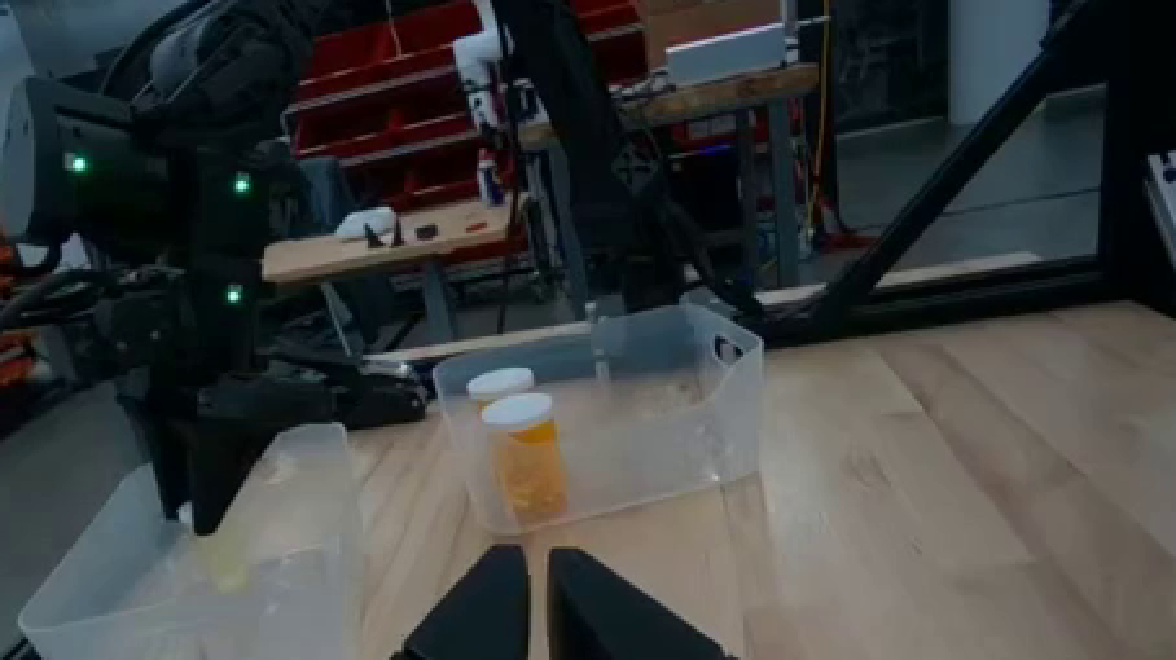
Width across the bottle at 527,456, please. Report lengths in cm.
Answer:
A gripper closing on the bottle at 527,456 needs an opening of about 4.1 cm.
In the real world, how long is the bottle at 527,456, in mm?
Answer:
The longest visible dimension of the bottle at 527,456 is 81 mm.
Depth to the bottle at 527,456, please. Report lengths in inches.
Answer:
The bottle at 527,456 is at a depth of 20.0 in.
